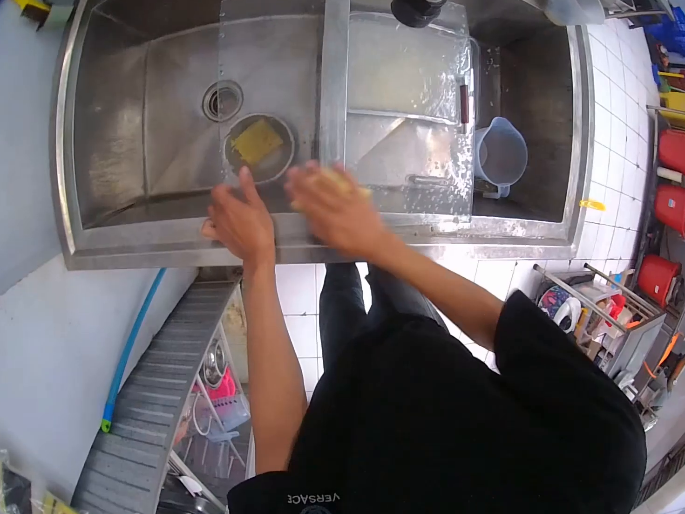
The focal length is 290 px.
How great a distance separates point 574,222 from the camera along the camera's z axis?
50.5cm

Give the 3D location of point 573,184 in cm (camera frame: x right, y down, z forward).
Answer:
(52.2, -17.2, 47.5)

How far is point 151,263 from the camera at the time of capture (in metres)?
0.44

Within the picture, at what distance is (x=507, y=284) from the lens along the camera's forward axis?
1593 millimetres

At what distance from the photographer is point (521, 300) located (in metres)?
0.30

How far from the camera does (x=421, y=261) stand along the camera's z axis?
1.368 feet

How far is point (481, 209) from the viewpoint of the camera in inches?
28.30

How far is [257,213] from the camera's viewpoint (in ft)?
1.31

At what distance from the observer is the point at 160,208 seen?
705mm

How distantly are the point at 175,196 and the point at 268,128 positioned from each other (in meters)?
0.35

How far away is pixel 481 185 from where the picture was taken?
0.72 m

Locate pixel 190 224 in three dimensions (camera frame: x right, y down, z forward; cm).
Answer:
(-26.8, -5.9, 45.2)

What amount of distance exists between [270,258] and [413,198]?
0.814ft

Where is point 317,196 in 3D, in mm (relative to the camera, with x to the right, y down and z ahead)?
(-37, -90, 414)
